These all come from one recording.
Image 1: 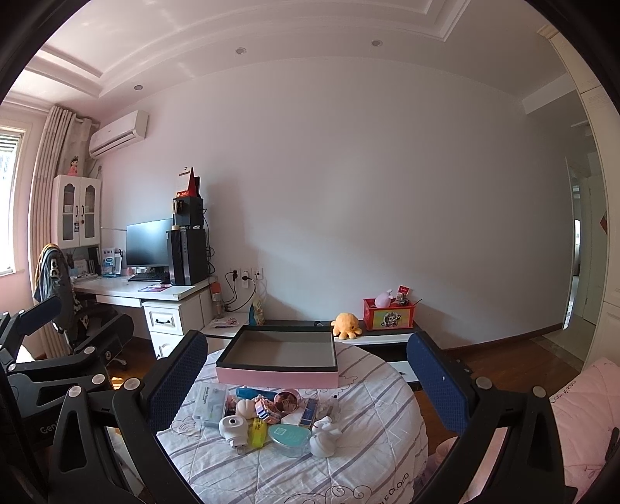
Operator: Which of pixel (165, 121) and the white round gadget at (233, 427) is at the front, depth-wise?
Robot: It's the white round gadget at (233, 427).
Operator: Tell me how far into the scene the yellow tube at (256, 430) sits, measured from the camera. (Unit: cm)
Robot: 33.3 centimetres.
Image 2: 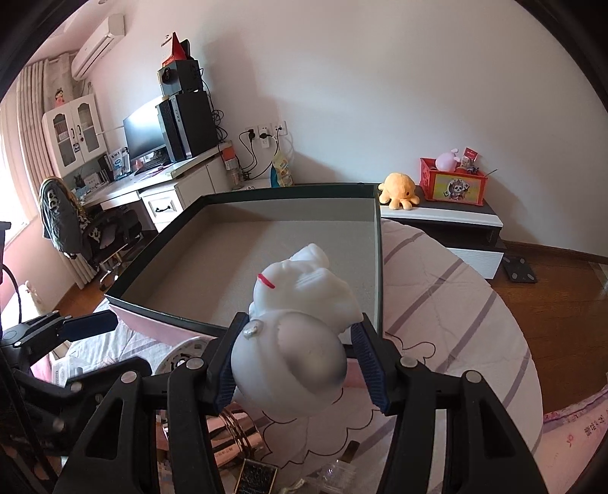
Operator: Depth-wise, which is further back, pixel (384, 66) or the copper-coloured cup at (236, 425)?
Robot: The more distant is pixel (384, 66).
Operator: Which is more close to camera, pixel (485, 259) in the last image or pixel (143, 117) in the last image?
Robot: Pixel (485, 259) in the last image is in front.
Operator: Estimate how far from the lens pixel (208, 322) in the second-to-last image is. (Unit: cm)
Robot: That's 152.6 centimetres.
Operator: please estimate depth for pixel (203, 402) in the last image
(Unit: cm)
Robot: 6.1 centimetres or so.
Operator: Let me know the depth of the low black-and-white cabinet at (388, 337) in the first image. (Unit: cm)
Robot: 135.6 centimetres from the camera.
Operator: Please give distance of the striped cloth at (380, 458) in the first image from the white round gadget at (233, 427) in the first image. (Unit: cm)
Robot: Around 23.7 centimetres, point to point.
